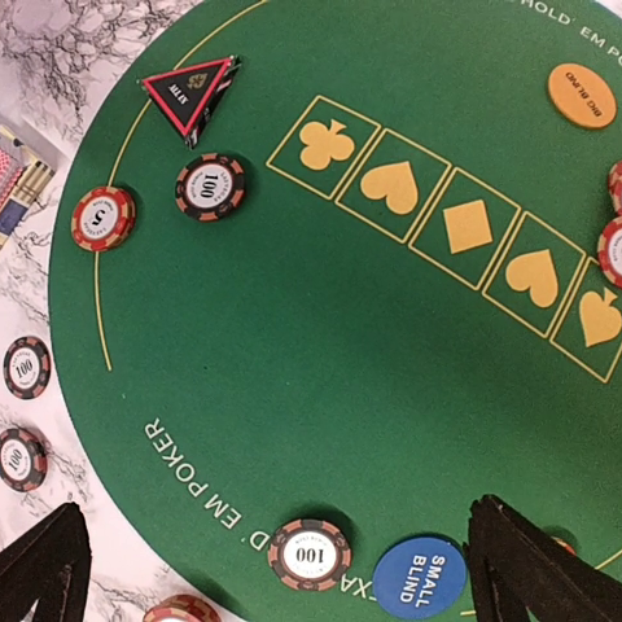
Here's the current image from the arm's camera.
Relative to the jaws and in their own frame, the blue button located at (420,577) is 2.9 in right, 4.7 in down and 2.0 in forward.
